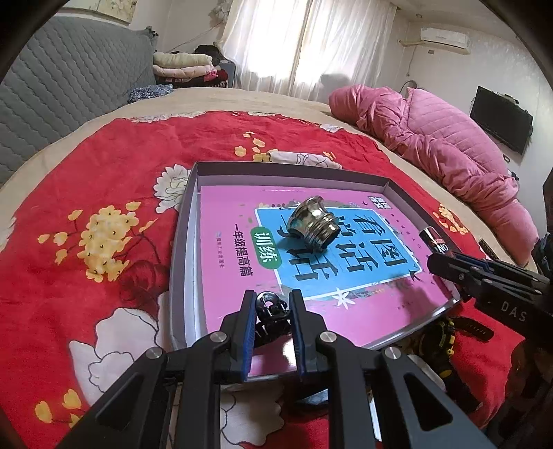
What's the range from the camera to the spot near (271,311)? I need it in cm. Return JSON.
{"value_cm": 11.1}
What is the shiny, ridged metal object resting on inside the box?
A blue printed panel
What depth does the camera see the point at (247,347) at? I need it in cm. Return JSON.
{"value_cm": 7.6}
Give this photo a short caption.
Robot gripper at a shallow box on a bed
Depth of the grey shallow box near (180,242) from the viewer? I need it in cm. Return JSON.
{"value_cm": 13.7}
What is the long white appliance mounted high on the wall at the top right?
It looks like a wall-mounted air conditioner.
